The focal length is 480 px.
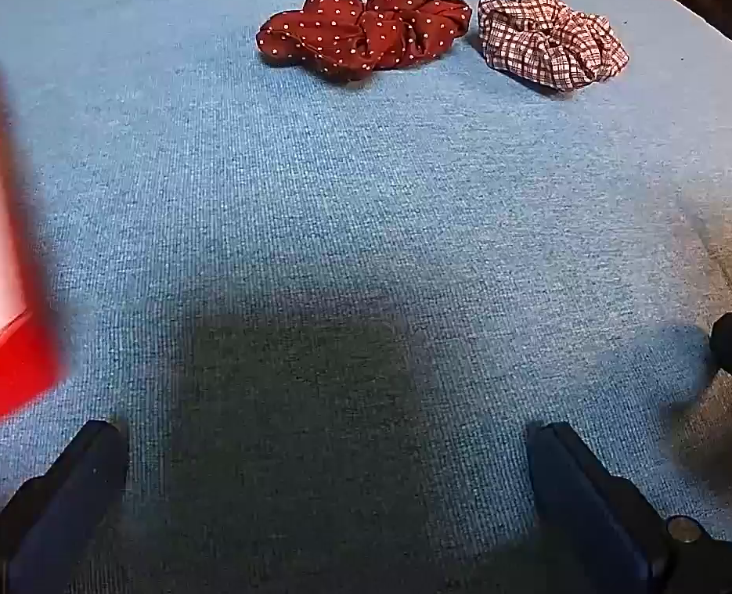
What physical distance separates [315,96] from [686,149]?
0.630 feet

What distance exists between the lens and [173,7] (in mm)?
258

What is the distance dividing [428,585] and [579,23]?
25.7 centimetres

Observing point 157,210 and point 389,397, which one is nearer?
point 389,397

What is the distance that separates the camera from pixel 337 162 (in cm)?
17.2

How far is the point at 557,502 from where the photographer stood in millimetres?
94

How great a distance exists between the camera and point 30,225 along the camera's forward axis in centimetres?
14.5

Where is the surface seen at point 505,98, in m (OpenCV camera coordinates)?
(0.068, -0.094, 0.209)

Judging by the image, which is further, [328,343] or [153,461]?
[328,343]

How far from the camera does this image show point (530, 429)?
11.8 centimetres

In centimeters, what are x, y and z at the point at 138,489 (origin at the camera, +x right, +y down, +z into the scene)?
(-5.5, 4.7, 10.1)

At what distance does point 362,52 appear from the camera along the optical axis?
18.9cm

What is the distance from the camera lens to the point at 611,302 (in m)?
0.143

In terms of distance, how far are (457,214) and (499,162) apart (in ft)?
0.125

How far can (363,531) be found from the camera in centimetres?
10.1

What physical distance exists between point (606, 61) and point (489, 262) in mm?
161

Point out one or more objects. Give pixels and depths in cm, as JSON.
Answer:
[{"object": "dark red polka-dot scrunchie", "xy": [363, 31], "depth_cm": 19.1}, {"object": "tabletop", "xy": [334, 202], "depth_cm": 15.9}, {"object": "red-and-white plaid scrunchie", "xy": [551, 39], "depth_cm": 20.8}]

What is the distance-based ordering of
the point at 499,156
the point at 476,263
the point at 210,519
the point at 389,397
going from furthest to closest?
the point at 499,156
the point at 476,263
the point at 389,397
the point at 210,519
